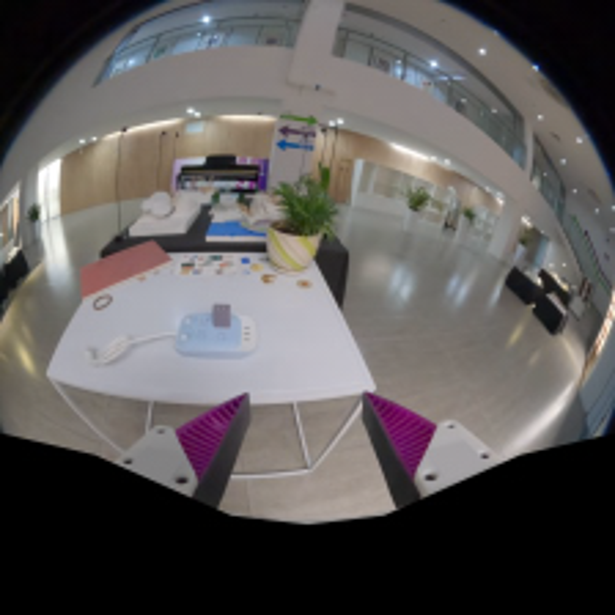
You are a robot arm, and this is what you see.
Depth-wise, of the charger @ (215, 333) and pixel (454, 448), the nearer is pixel (454, 448).
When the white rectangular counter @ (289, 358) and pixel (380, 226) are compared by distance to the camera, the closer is the white rectangular counter @ (289, 358).
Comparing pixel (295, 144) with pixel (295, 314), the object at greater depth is pixel (295, 144).
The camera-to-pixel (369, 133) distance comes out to 391.2 cm.
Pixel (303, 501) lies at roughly 81.1 cm from the camera.
